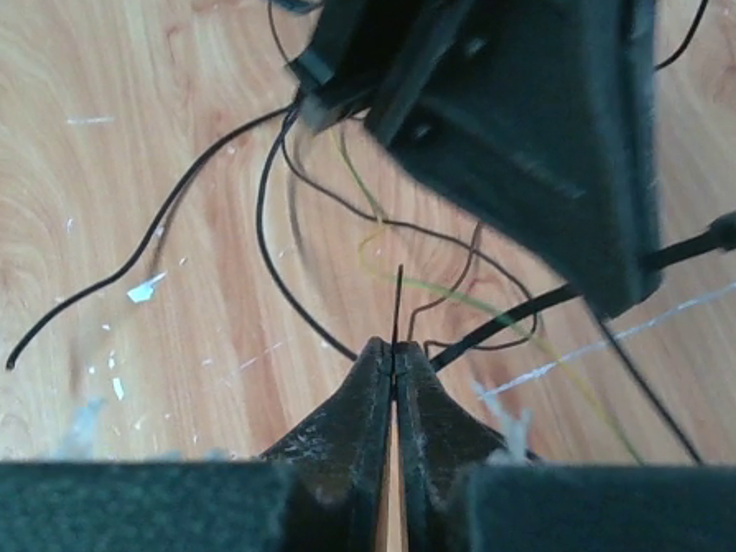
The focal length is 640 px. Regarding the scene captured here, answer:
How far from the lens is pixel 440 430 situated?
91mm

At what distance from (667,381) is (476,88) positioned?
18.1 cm

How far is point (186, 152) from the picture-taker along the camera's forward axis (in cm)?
30.4

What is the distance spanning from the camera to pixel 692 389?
26.9 centimetres

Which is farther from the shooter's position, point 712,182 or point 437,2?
point 712,182

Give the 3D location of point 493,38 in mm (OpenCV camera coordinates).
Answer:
(28, -53, 141)

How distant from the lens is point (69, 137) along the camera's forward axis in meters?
0.305

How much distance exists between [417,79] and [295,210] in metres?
0.151

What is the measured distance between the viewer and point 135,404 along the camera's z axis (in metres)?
0.257

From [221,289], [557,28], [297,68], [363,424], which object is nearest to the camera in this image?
[363,424]

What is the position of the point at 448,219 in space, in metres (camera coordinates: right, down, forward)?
(0.038, -0.026, 0.296)

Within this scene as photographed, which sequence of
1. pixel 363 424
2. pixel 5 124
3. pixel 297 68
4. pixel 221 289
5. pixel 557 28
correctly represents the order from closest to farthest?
pixel 363 424 → pixel 557 28 → pixel 297 68 → pixel 221 289 → pixel 5 124

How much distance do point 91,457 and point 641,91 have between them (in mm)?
227

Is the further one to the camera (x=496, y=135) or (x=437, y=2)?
(x=496, y=135)

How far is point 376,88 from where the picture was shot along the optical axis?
159 mm

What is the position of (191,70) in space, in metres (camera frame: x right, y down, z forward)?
(-0.088, -0.103, 0.324)

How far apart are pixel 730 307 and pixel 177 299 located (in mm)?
248

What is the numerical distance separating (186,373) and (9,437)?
6.9 cm

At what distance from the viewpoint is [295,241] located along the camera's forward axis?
28.9 cm

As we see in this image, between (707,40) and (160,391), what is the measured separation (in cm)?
34.1

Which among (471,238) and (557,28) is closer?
(557,28)

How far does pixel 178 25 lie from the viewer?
335 mm

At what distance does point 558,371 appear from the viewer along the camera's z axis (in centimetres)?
27.0
